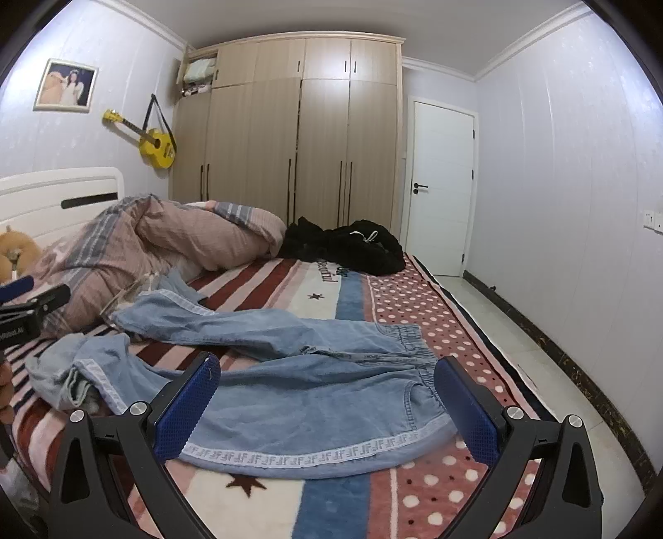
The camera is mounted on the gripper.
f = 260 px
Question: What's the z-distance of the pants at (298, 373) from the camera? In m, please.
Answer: 0.41 m

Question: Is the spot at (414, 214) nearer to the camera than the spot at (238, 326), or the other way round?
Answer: The spot at (238, 326)

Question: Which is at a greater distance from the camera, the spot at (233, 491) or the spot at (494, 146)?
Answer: The spot at (494, 146)

